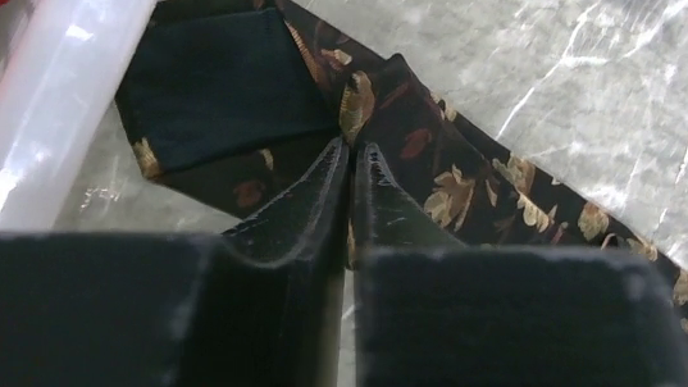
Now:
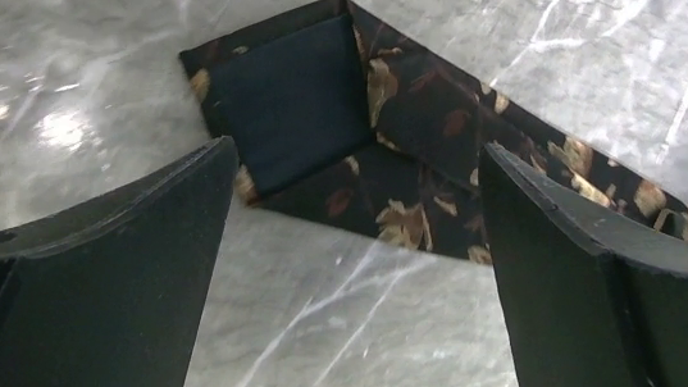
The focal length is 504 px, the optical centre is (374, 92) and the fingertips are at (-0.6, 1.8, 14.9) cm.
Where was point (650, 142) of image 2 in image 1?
[669, 161]
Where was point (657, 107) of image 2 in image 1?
[674, 127]
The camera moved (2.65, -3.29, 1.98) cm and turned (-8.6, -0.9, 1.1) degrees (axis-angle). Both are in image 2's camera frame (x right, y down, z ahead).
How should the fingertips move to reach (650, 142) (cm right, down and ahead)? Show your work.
Same point in image 1: (669, 161)
Lens distortion: small
Corrected for the turn = (669, 161) rotated by (8.6, 0.9, -1.1) degrees = (678, 79)
Shift in y = 79 − 142 = -63 px
Pixels from centre = 79 − 92 = -13 px
Depth = (focal length × move down − pixels from centre × move ahead) ÷ shift = (504 × (-3.29) − (-13) × 1.98) ÷ (-63) = (-1658.16 − (-25.74)) ÷ (-63) = -1632.42 ÷ (-63) = 25.9 cm
Right of the camera = (x − centre x) × depth ÷ focal length = (650 − 374) × 25.9 ÷ 504 = 14.2 cm
Down from the camera = (y − centre y) × depth ÷ focal length = (142 − 92) × 25.9 ÷ 504 = 2.6 cm
Offset = (right, down, depth) − fingertips = (14.2, 2.6, 25.9) − (-0.6, 1.8, 14.9) = (14.8, 0.8, 11.0) cm
Between the fingers? no
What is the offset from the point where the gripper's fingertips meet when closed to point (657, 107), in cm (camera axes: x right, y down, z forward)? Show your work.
Same point in image 1: (674, 127)
Lens distortion: small
Corrected for the turn = (674, 127) rotated by (8.6, 0.9, -1.1) degrees = (685, 45)
Shift in y = 45 − 107 = -62 px
Pixels from centre = 45 − 92 = -47 px
Depth = (focal length × move down − pixels from centre × move ahead) ÷ shift = (504 × (-3.29) − (-47) × 1.98) ÷ (-62) = (-1658.16 − (-93.06)) ÷ (-62) = -1565.1 ÷ (-62) = 25.2 cm
Right of the camera ≈ 14.3 cm
Down from the camera ≈ 0.7 cm
Offset = (right, down, depth) − fingertips = (14.3, 0.7, 25.2) − (-0.6, 1.8, 14.9) = (14.9, -1.1, 10.3) cm
Between the fingers? no
